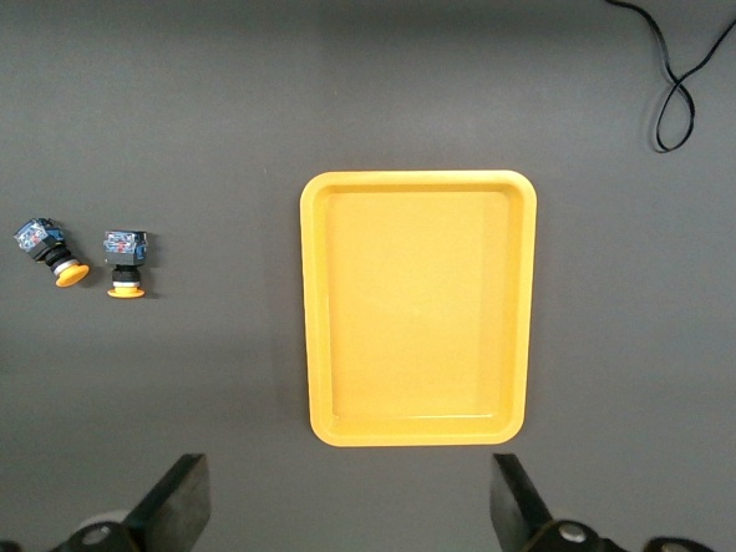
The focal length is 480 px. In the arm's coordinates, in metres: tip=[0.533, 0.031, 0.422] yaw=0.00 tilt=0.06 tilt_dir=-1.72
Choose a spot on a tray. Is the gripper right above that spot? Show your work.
Tray: at (416, 258)
Going straight down, the gripper lands at: (362, 287)
Gap right in the image: about 0.065 m
Gap up in the image: about 0.034 m
Image right, in the arm's axes = (cos(yaw), sin(yaw)) = (cos(0.00), sin(0.00)) = (1.000, 0.000)
Image up, in the arm's axes = (-sin(yaw), cos(yaw)) = (0.000, 1.000)
Move = gap right * image right + gap up * image up = 0.065 * (1.000, 0.000) + 0.034 * (0.000, 1.000) = (0.065, 0.034) m
New position = tip + move = (0.533, 0.031) + (0.065, 0.034) = (0.598, 0.065) m
Length of the move = sqrt(0.065^2 + 0.034^2) = 0.073 m
Lined up (within 0.02 m)? 0.073 >= 0.02, so no
